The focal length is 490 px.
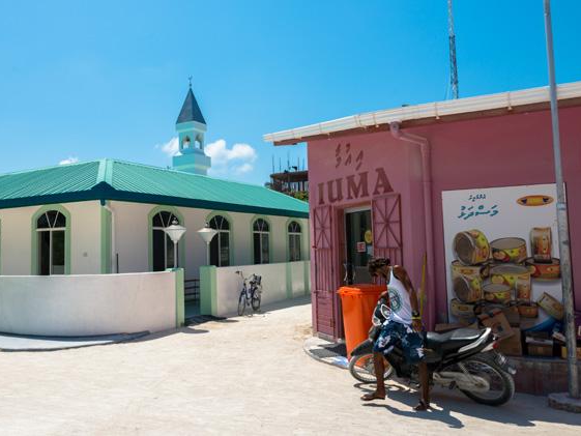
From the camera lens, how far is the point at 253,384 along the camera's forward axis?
6.42 meters

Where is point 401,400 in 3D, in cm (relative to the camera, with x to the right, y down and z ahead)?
(128, 210, 563)

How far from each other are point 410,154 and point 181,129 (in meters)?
19.2

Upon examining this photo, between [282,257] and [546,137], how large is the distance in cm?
1389

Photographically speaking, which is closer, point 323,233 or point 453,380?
point 453,380

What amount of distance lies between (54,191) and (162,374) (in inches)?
288

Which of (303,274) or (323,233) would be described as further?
(303,274)

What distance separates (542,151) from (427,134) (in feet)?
5.22

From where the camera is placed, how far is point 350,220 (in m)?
9.12

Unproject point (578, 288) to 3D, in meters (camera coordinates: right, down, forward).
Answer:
(3.75, 0.92, 6.37)

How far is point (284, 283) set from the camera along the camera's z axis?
15922mm

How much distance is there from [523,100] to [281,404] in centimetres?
468

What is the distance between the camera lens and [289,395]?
19.3 ft

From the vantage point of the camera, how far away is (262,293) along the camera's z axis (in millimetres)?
14671

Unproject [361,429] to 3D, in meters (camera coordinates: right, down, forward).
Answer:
(0.68, 2.02, 4.68)

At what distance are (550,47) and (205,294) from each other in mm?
9496

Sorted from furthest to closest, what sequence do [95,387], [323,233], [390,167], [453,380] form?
[323,233] → [390,167] → [95,387] → [453,380]

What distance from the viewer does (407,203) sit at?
7.43 metres

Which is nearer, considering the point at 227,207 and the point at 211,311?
the point at 211,311

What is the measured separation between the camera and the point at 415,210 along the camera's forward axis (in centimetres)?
737

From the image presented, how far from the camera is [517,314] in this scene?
260 inches

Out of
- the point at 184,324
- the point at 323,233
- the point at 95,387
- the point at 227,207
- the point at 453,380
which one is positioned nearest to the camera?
the point at 453,380

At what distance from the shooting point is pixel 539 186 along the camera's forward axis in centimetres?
662
